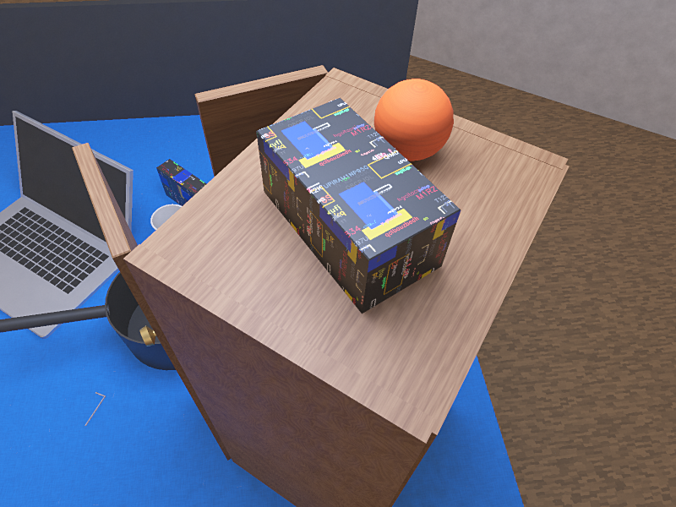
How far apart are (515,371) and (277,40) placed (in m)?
1.367

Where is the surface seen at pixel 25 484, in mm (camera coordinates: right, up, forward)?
(-506, -374, 808)

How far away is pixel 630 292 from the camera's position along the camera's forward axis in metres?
2.024

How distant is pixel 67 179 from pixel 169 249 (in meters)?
0.828

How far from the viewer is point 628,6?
7.487 feet

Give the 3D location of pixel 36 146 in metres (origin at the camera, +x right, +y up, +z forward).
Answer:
(-0.641, 0.227, 1.061)

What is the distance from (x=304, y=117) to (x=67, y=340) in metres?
0.815

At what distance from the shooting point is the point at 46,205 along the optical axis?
3.691ft

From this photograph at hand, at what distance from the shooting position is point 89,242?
1.085 m

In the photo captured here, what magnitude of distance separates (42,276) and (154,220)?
0.253 meters

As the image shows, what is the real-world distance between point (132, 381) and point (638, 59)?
2.646 meters

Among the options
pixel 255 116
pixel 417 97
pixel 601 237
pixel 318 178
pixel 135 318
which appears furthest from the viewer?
pixel 601 237

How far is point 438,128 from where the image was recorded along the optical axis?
1.302 feet

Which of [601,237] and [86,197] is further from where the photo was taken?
[601,237]

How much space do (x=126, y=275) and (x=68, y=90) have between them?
3.609 feet

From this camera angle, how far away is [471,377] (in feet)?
3.085

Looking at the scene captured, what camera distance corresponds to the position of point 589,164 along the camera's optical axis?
246.9 cm

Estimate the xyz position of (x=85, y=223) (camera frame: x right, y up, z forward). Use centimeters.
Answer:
(-54.8, 6.5, 108.5)

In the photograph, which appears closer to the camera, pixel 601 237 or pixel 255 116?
pixel 255 116

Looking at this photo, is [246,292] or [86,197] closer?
[246,292]

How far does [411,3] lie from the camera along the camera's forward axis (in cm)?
119.2

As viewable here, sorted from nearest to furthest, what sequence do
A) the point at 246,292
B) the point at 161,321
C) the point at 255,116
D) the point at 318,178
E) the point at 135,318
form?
the point at 318,178, the point at 246,292, the point at 161,321, the point at 255,116, the point at 135,318

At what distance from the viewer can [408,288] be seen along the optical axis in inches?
14.24
